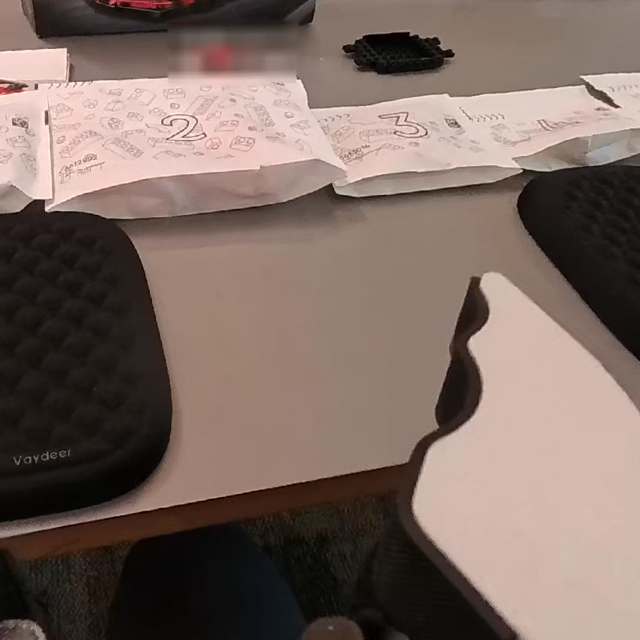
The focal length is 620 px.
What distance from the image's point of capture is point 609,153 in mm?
515

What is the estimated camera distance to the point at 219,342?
329 mm

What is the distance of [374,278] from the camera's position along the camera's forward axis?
38.6 cm

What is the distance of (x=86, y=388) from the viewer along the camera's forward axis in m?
0.271

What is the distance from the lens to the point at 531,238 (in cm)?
44.4

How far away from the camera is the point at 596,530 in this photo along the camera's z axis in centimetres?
7.9

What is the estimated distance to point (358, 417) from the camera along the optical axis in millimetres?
319

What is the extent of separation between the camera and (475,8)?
2.242 feet
